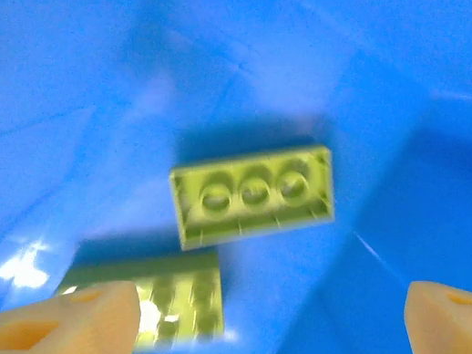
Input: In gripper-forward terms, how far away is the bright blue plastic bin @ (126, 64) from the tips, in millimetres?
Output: 73 millimetres from the fingertips.
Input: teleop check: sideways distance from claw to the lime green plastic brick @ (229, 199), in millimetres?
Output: 17 millimetres left or so.
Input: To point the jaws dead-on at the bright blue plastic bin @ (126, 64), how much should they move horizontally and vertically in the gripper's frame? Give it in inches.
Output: It's 2.2 inches left and 1.9 inches up in the gripper's frame.
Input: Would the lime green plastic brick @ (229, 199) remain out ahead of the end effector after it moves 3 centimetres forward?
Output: Yes.
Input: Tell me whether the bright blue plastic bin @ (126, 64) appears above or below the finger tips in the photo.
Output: In the photo, the bright blue plastic bin @ (126, 64) is above the finger tips.
